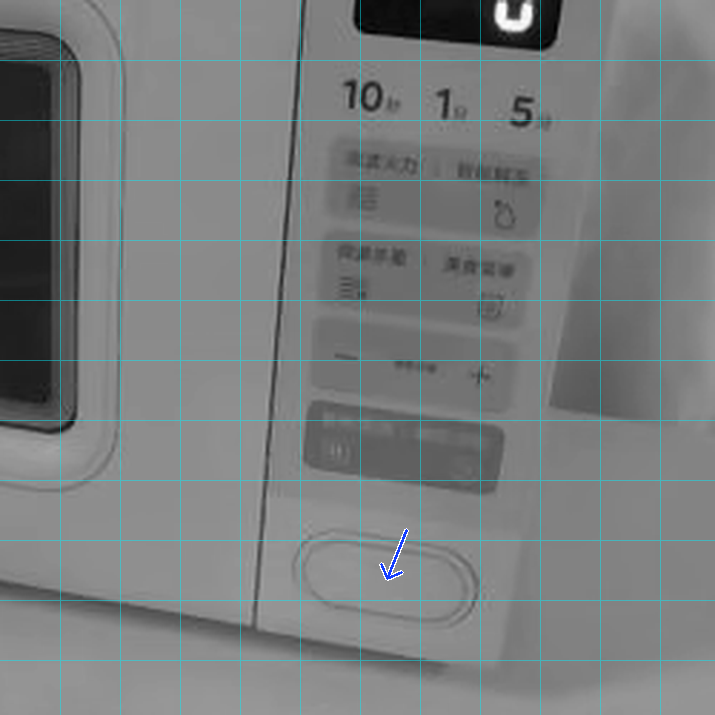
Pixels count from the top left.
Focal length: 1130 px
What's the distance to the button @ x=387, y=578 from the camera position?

35.8 cm

